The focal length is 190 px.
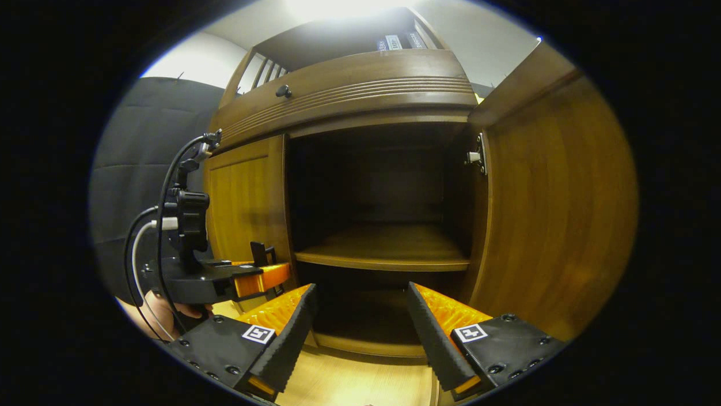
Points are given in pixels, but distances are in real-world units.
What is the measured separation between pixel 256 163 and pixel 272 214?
94 mm

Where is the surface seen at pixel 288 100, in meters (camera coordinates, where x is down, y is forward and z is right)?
(-0.175, 0.222, -0.108)

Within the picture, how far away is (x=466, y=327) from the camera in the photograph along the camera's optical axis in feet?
0.199

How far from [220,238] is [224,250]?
0.098 feet

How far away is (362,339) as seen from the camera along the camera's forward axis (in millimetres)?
307

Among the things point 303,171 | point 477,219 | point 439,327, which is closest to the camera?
point 439,327

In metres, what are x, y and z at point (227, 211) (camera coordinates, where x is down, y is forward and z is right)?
(0.015, 0.276, -0.245)

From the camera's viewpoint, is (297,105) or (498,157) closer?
(498,157)

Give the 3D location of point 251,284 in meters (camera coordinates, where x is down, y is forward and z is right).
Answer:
(0.107, 0.170, -0.129)

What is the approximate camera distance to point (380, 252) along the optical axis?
0.268 meters

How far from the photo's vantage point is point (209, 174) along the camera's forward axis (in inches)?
11.26

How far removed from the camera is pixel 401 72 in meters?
0.180

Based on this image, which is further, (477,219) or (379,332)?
(379,332)

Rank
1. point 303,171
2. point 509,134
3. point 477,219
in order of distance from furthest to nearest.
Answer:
point 303,171
point 477,219
point 509,134

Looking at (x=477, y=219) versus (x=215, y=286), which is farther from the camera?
(x=477, y=219)

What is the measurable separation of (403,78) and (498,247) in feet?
0.829

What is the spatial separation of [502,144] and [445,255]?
0.187 m

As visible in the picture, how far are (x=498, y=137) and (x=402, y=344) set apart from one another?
45.0 cm

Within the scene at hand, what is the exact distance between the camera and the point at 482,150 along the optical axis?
160mm

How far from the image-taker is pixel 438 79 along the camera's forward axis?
0.172 m

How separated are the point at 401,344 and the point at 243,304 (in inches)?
14.41

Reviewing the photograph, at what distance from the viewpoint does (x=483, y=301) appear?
14.9 centimetres

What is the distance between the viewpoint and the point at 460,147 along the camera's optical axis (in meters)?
0.263
